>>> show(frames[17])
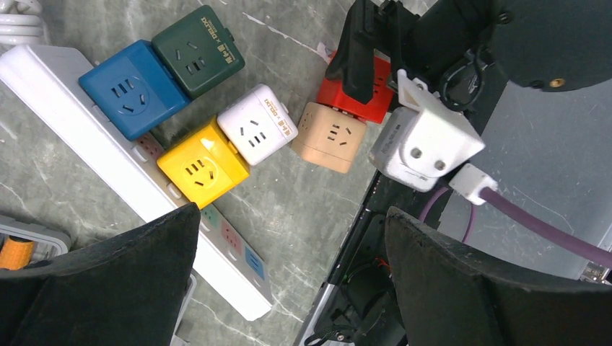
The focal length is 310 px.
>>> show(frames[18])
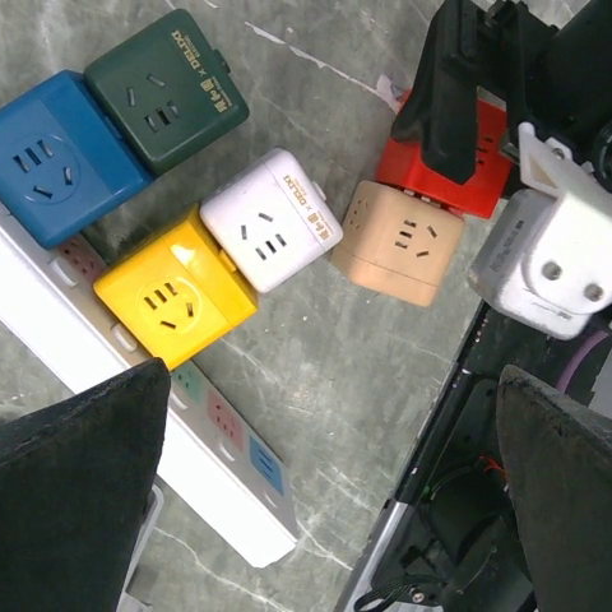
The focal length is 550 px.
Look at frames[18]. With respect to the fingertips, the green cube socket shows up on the left side of the frame.
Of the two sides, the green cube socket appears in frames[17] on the left.
